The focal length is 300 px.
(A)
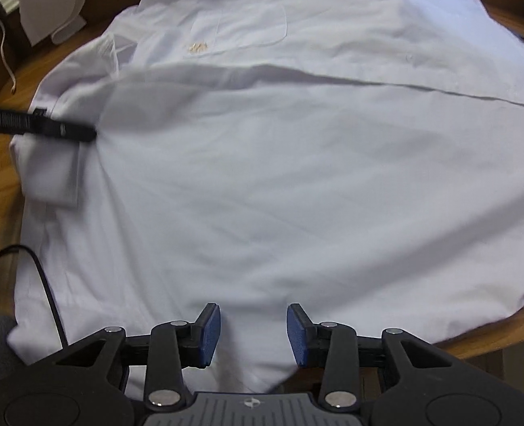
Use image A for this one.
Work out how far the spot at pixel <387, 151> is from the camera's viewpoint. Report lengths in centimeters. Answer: approx. 20.9 cm
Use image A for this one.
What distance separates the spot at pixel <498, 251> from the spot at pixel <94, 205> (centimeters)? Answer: approx. 30.9 cm
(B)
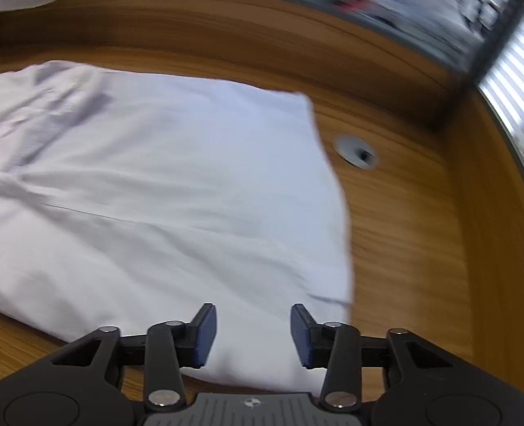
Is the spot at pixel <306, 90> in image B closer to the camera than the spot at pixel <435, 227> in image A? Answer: no
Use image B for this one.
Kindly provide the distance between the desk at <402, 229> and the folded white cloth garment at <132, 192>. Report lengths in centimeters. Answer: approx. 28.1 cm
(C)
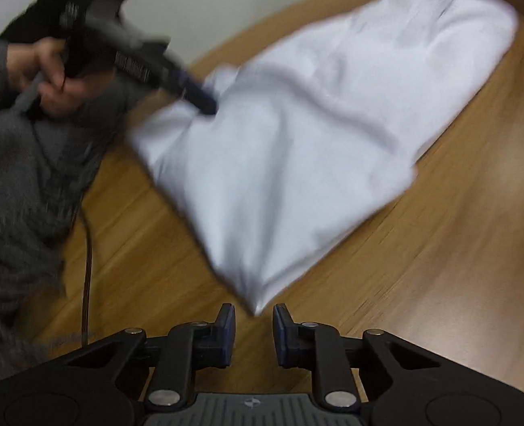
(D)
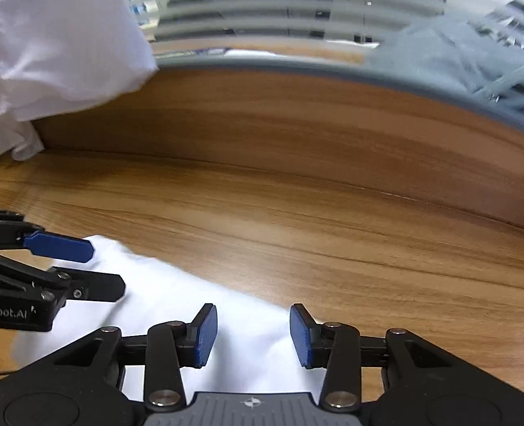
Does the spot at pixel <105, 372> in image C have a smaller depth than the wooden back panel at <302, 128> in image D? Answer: yes
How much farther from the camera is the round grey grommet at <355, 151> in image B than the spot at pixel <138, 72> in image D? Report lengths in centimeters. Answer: 7.5 cm
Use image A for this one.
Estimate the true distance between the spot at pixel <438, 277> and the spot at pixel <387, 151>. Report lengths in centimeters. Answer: approx. 9.8 cm
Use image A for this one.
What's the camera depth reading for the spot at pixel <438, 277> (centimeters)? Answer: approx. 16.7 cm
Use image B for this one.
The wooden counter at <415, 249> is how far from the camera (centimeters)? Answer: approx. 29.4 cm
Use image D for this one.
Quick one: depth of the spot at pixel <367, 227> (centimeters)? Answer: approx. 28.7 cm
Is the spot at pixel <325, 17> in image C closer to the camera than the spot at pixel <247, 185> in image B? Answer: no
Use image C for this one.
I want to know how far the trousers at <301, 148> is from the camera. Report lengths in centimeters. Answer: approx. 23.3 cm
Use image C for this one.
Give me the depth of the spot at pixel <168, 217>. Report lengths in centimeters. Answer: approx. 25.1 cm
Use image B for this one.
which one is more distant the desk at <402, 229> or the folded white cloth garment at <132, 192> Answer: the desk
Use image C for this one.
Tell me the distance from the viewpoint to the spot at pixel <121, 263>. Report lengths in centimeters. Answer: approx. 23.8 cm
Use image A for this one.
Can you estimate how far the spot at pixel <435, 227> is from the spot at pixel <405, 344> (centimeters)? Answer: approx. 13.3 cm
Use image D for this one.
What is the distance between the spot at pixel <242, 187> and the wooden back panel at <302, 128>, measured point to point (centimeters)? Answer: approx. 9.1 cm
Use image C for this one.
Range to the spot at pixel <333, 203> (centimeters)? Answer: approx. 20.6 cm
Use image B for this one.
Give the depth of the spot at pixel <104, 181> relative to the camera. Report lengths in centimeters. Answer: approx. 26.0 cm
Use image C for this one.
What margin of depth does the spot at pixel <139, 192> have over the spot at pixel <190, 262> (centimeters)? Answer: approx. 5.3 cm
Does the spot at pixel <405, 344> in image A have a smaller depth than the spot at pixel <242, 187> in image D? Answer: yes
